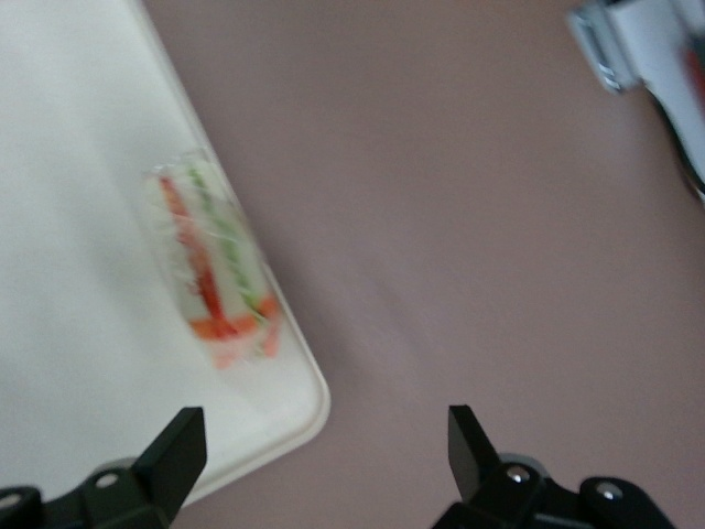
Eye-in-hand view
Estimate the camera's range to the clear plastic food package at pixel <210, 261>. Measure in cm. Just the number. 25.0
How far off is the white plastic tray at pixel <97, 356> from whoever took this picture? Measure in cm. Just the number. 29.9
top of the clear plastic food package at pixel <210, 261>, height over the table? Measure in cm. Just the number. 6.7
